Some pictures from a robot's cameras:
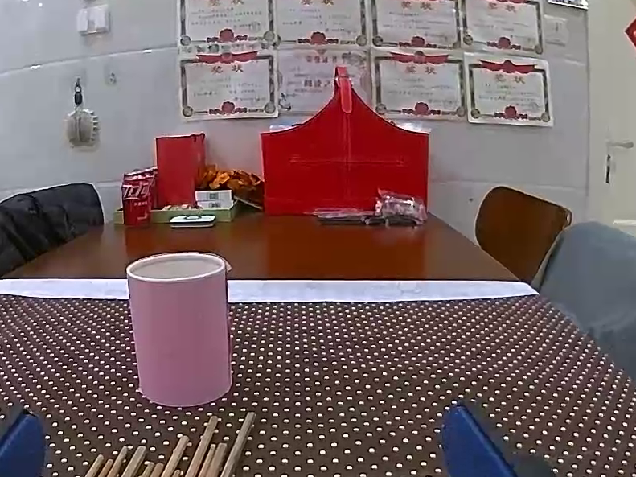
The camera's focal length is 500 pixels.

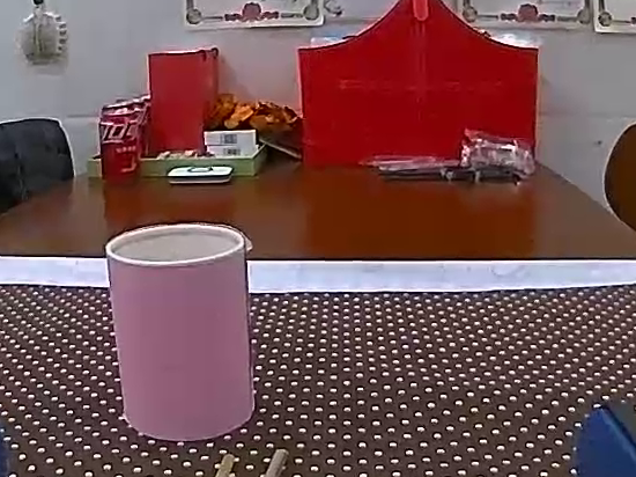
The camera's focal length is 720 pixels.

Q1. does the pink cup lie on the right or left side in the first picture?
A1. left

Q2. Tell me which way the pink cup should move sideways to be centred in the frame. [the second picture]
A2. right

